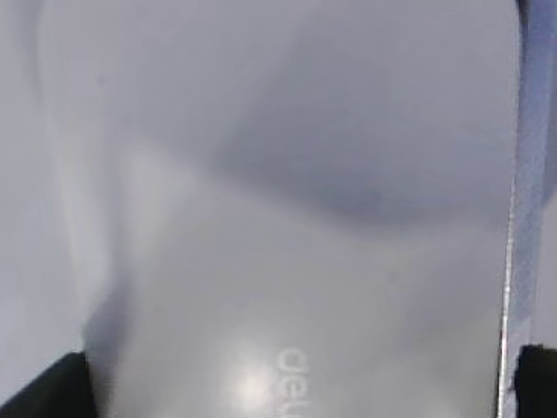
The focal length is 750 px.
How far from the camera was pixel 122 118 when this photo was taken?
0.322 ft

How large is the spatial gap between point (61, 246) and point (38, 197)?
0.033 feet

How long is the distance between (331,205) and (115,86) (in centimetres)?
3.2

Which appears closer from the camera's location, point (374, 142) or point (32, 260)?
point (374, 142)

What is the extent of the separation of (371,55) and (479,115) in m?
0.02

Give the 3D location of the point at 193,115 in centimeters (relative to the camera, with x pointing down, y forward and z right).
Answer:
(-1.2, 9.7, -1.1)

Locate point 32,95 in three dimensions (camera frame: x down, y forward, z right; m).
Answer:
(-0.019, 0.131, -0.042)

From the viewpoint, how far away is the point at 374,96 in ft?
0.32

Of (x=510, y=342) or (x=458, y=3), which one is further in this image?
(x=510, y=342)

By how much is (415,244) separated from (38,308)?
0.08 metres

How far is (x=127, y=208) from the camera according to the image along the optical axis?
10.2 cm

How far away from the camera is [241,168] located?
0.326ft

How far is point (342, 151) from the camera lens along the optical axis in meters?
0.10

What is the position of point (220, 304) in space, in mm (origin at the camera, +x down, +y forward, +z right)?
(14, 106, -8)

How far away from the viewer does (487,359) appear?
0.11 meters

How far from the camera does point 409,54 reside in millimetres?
94

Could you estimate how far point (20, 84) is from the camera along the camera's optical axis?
0.13 m

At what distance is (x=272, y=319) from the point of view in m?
0.11

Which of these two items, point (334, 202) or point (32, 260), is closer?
point (334, 202)

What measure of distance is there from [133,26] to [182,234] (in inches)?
1.08

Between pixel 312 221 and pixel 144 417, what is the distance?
1.61 inches
